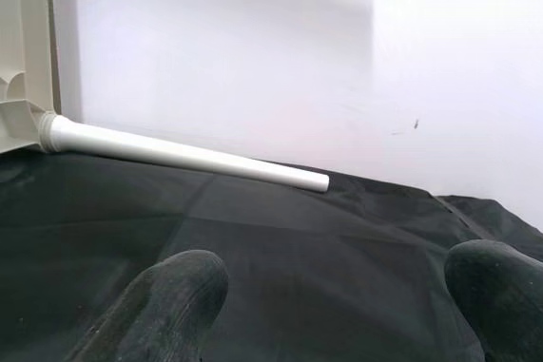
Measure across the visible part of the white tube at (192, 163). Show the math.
Physical size ≈ 29.7 cm
Endpoints: (39, 129), (276, 183)
Apparent size = √((276 − 39)² + (183 − 129)²) = 243 px
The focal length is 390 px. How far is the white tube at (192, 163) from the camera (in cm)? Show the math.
Depth = focal length × physical size ÷ apparent size = 390 × 29.7 ÷ 243 = 47.7 cm
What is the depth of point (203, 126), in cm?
58.7
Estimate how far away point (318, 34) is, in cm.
54.6
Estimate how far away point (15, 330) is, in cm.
20.7
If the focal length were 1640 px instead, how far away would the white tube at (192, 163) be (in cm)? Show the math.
Depth = focal length × physical size ÷ apparent size = 1640 × 29.7 ÷ 243 = 200.4 cm
